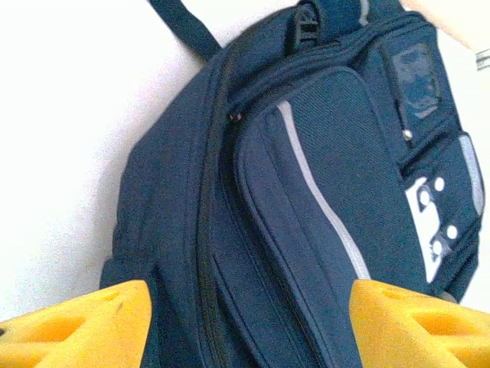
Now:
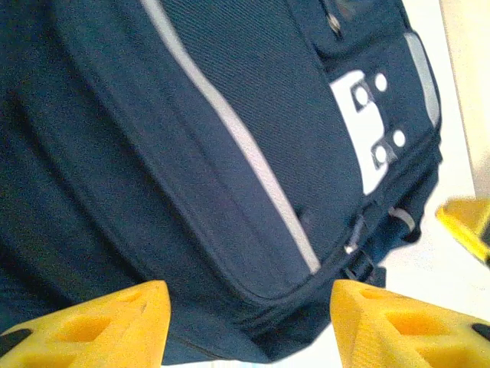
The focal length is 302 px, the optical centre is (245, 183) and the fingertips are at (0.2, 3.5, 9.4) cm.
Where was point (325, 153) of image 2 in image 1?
[399, 253]
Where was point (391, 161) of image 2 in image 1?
[444, 252]
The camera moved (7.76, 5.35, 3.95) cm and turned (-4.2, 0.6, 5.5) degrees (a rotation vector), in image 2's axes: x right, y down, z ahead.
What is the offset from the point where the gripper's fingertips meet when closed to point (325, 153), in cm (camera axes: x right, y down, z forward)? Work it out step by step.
Same point in image 1: (399, 253)
Lens distortion: small
With the camera's turn undone = (399, 253) rotated by (4.2, -0.6, -5.5) degrees = (398, 215)
Parallax in x = 398 - 325 = 73 px
Pixels from centre = 398 - 245 = 153 px
Depth = (focal length * move right - pixels from centre * move ahead) / parallax = (302 * 7.76 - 153 * 3.95) / 73 = (2343.52 - 604.35) / 73 = 1739.17 / 73 = 23.8 cm
Right of the camera = (x - centre x) * depth / focal length = (325 - 245) * 23.8 / 302 = 6.3 cm
Down from the camera = (y - centre y) * depth / focal length = (153 - 183) * 23.8 / 302 = -2.4 cm
From the fingertips = (right, down, depth) - fingertips = (6.3, -2.4, 23.8) - (0.2, 3.5, 9.4) = (6.1, -5.9, 14.4) cm
Between the fingers? no
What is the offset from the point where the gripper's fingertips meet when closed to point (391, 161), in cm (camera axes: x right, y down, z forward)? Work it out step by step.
Same point in image 1: (444, 252)
Lens distortion: small
With the camera's turn undone = (444, 252) rotated by (4.2, -0.6, -5.5) degrees = (442, 210)
Parallax in x = 442 - 391 = 51 px
Pixels from centre = 442 - 245 = 197 px
Depth = (focal length * move right - pixels from centre * move ahead) / parallax = (302 * 7.76 - 197 * 3.95) / 51 = (2343.52 - 778.15) / 51 = 1565.37 / 51 = 30.7 cm
Right of the camera = (x - centre x) * depth / focal length = (391 - 245) * 30.7 / 302 = 14.8 cm
Down from the camera = (y - centre y) * depth / focal length = (161 - 183) * 30.7 / 302 = -2.2 cm
From the fingertips = (right, down, depth) - fingertips = (14.8, -2.2, 30.7) - (0.2, 3.5, 9.4) = (14.6, -5.7, 21.3) cm
Between the fingers? no
